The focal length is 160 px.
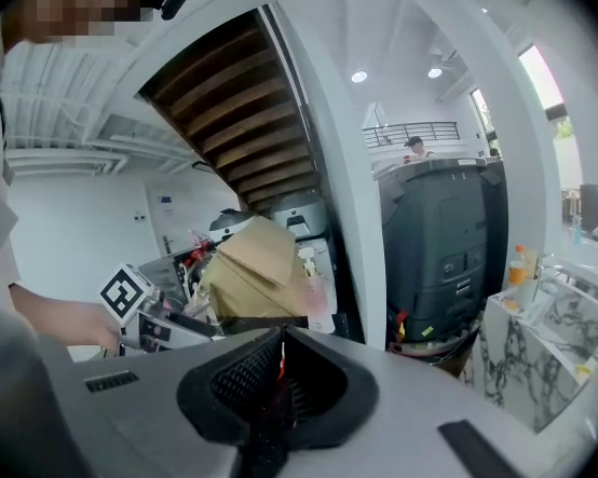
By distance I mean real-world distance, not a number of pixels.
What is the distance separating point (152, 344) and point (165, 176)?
3412 mm

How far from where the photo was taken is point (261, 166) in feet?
6.781

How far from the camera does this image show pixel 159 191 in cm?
220.5

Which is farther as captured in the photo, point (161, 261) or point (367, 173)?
point (161, 261)

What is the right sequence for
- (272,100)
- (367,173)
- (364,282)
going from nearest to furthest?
(367,173) < (364,282) < (272,100)

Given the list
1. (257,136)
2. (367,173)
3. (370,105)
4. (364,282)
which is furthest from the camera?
(370,105)

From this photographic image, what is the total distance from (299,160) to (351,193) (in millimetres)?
1718

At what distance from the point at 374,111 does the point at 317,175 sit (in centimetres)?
514.6

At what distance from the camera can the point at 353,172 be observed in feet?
2.035

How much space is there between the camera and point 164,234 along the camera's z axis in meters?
2.230

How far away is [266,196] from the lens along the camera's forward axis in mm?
2610

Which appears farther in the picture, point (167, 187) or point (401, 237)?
point (167, 187)

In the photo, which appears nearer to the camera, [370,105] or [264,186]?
[264,186]

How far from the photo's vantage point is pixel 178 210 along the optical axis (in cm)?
257.1

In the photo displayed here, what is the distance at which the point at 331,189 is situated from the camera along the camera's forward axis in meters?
2.305

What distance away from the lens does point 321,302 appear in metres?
0.419

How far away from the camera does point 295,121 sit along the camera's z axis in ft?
5.348

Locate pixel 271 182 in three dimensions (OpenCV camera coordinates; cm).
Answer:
(-40.7, -85.1, 235.9)

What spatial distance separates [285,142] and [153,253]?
2.539 m

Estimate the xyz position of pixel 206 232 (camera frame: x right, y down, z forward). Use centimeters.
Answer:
(-198.0, -15.0, 316.9)

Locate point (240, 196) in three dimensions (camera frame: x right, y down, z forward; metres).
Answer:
(-0.954, -0.696, 2.507)

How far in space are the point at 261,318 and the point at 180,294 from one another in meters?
0.631

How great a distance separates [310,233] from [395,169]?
925 mm
